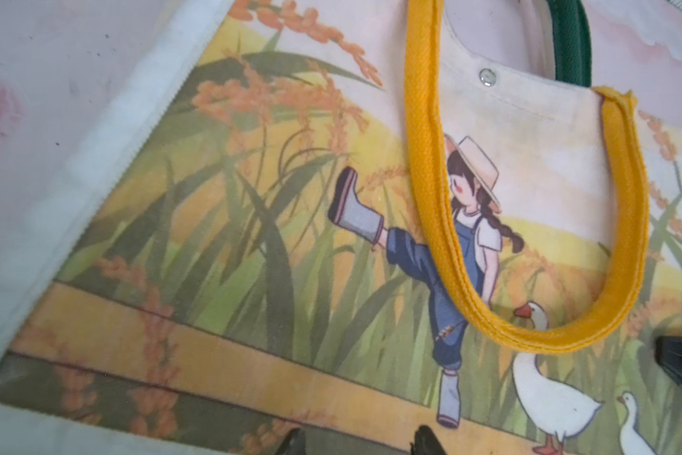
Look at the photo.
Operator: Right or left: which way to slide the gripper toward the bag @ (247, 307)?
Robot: Confirmed: left.
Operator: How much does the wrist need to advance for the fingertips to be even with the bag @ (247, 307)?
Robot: It's 5.6 cm.
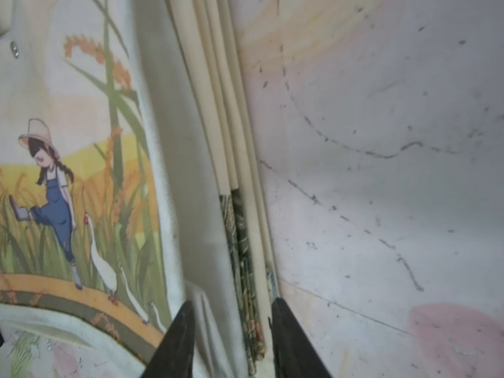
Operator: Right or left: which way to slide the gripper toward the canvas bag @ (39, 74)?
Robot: Confirmed: left.
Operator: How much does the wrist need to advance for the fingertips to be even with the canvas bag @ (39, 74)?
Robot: It's 11.7 cm.
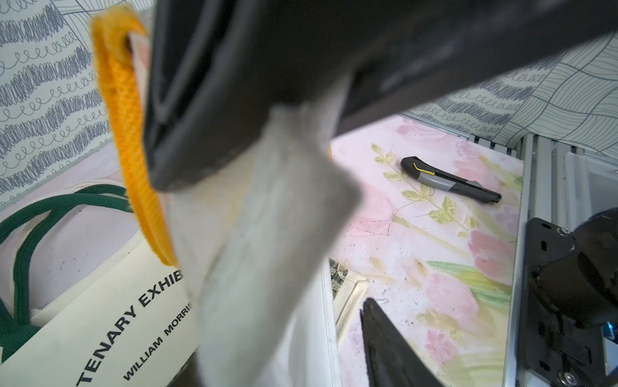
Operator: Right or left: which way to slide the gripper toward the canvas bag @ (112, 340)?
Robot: Confirmed: left.
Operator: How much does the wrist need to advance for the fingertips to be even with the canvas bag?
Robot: It's 7.8 cm.
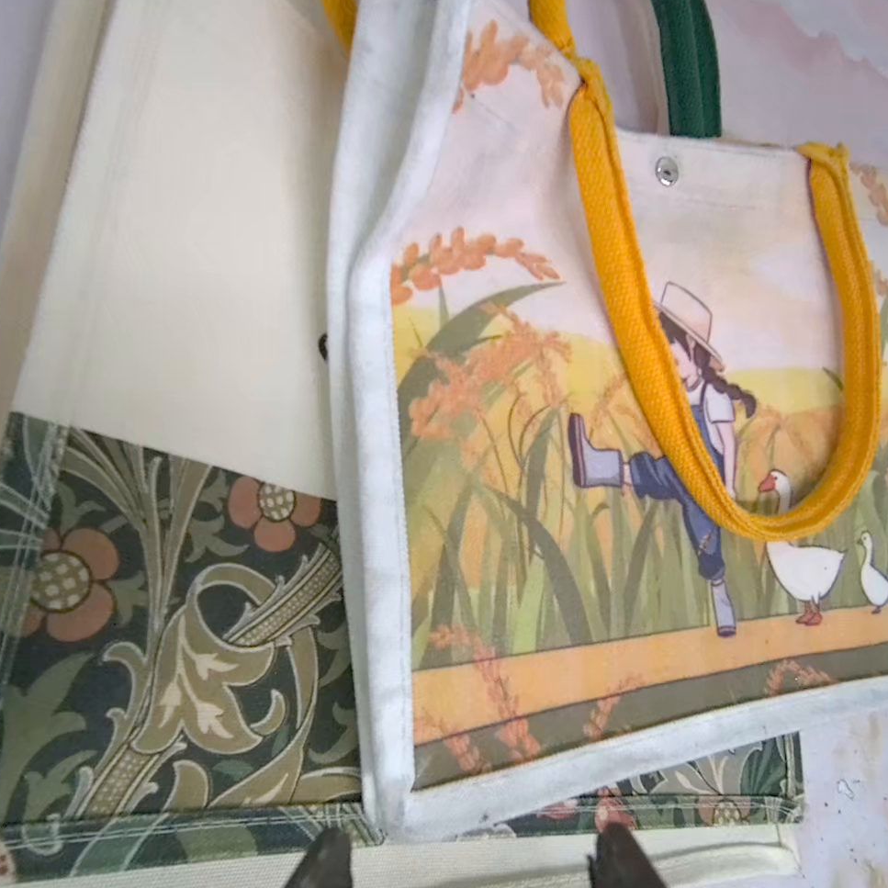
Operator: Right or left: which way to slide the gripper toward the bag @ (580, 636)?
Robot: Confirmed: right.
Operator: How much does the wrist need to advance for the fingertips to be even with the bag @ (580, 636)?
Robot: It's 11.8 cm.
